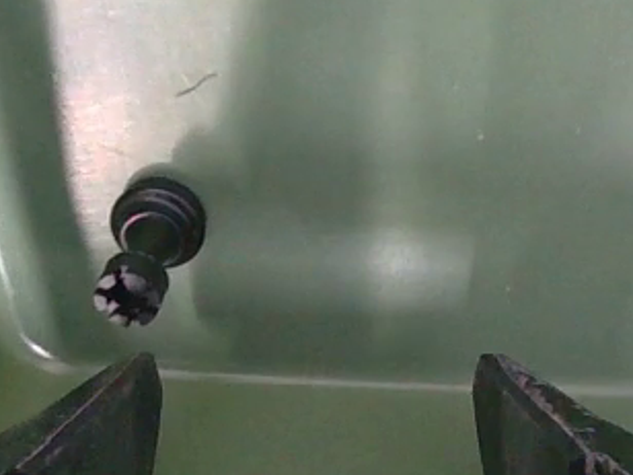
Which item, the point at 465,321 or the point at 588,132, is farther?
the point at 465,321

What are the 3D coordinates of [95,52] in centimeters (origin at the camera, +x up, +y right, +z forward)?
(3.1, -3.7, 13.6)

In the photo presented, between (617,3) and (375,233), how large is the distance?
0.186ft

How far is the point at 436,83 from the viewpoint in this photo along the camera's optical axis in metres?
0.136

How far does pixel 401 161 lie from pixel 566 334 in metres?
0.051

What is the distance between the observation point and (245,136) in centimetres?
14.3

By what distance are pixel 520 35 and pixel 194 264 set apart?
0.240 feet

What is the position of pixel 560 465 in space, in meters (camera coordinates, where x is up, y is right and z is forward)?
(-0.028, 0.030, 0.098)

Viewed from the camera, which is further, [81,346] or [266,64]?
[81,346]

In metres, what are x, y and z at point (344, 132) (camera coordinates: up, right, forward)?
(0.018, 0.005, 0.142)

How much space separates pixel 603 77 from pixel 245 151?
62 mm

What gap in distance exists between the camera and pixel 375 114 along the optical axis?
13.9 cm

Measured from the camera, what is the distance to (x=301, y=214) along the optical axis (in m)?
0.151

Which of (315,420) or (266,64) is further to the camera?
(315,420)

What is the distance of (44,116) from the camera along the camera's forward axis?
143mm

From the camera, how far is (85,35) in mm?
135

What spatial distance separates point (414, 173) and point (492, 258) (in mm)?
24

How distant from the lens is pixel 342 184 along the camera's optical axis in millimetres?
147

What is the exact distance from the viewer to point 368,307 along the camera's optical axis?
16.1cm

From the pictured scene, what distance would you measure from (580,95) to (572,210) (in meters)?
0.022

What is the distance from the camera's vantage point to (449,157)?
0.143 meters
